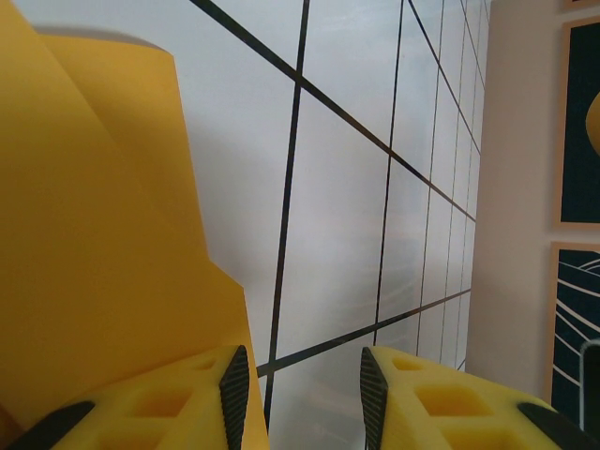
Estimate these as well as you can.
> How far into the scene is the tiled table seen at 375,187, counting from the camera? Report lengths in inches. Roughly is fine. Just the number.
8
> What's the depth of the spot at pixel 127,303 in this frame? Report lengths in inches. Roughly is fine. Just the number.
3
> Determine whether the spot at pixel 375,165 is positioned at a distance of less than 4 inches from the camera. Answer yes or no.
no
